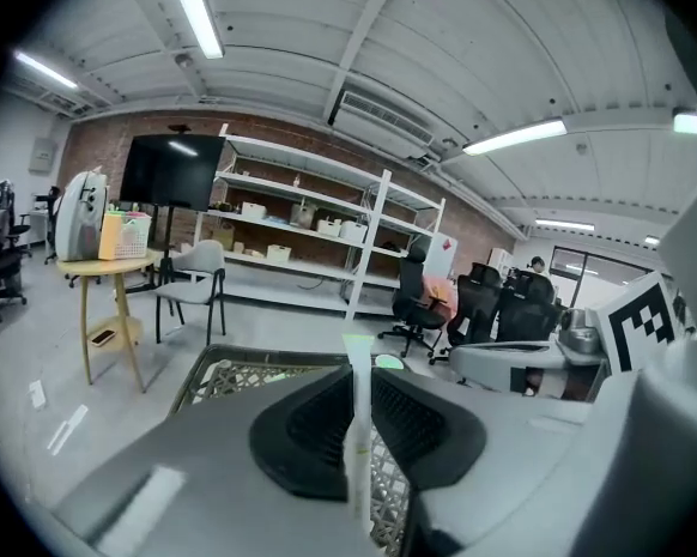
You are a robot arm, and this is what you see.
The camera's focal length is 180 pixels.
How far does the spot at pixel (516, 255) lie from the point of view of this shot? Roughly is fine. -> 402 cm.
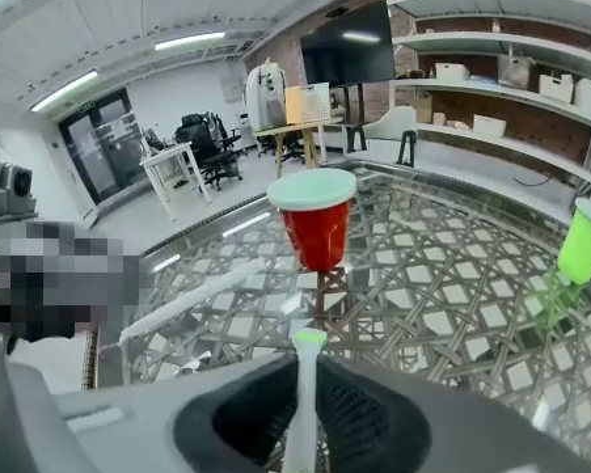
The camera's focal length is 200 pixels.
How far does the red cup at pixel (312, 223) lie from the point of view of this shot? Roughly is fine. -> 16 cm.
